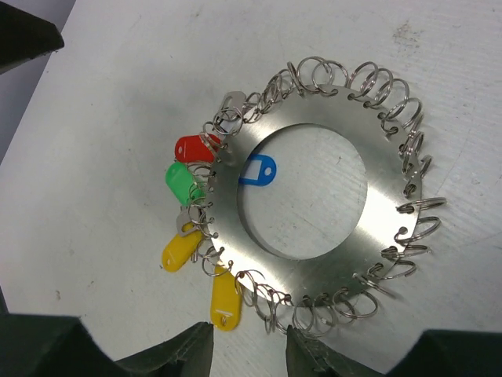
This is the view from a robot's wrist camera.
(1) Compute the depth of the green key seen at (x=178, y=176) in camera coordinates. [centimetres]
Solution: Around 23.9 cm
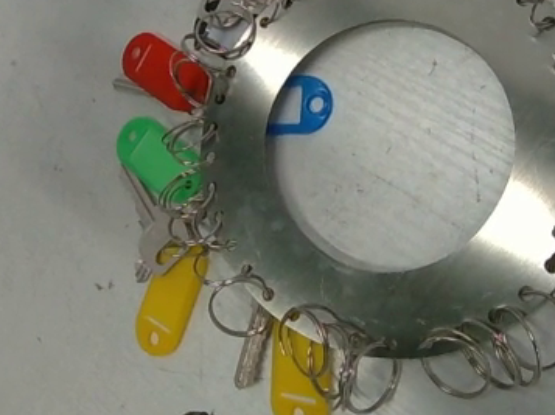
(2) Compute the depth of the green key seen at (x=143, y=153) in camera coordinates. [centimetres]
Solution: Around 25.0 cm
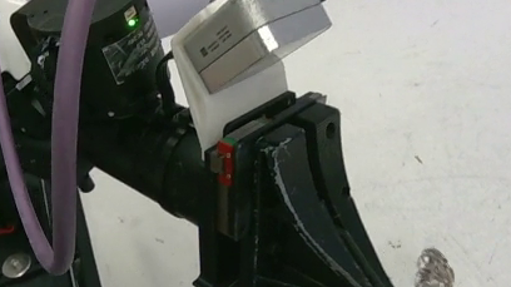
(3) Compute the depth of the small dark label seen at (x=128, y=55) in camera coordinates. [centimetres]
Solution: Around 21.9 cm
